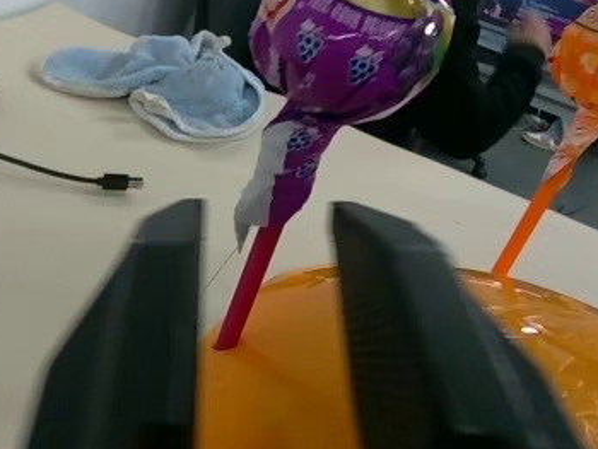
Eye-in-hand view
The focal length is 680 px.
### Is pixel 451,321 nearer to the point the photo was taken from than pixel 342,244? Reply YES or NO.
YES

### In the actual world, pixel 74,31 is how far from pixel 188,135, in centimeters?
23.6

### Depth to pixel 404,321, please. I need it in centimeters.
7.5

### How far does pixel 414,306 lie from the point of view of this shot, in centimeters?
7.5

